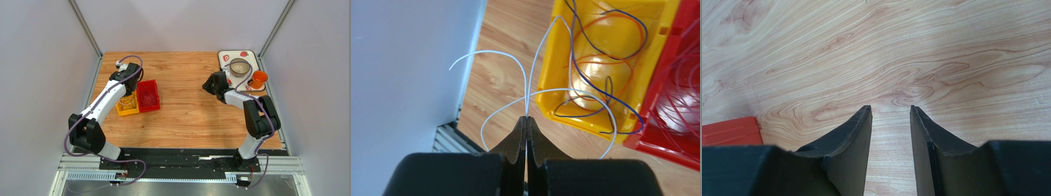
Which direction and how far sideways to align the fingertips with the red bin seen at [729, 131]?
Options: 25cm left | 25cm right

25cm left

How much distance separates the camera from the red bin seen at [729, 131]?
Options: 12cm | 31cm | 19cm | 49cm

31cm

